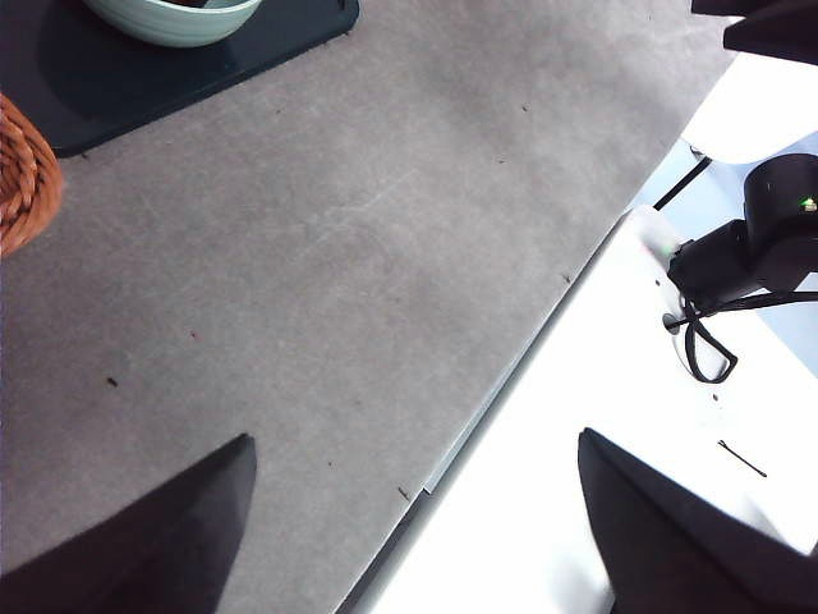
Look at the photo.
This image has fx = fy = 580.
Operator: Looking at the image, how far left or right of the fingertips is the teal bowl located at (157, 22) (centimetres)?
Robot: 13.6 left
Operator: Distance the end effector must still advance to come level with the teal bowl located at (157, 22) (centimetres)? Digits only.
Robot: 22.8
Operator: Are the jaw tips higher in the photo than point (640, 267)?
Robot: no
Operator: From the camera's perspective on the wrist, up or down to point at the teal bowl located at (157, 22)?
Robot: up
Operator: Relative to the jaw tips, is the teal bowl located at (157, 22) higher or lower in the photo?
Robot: higher
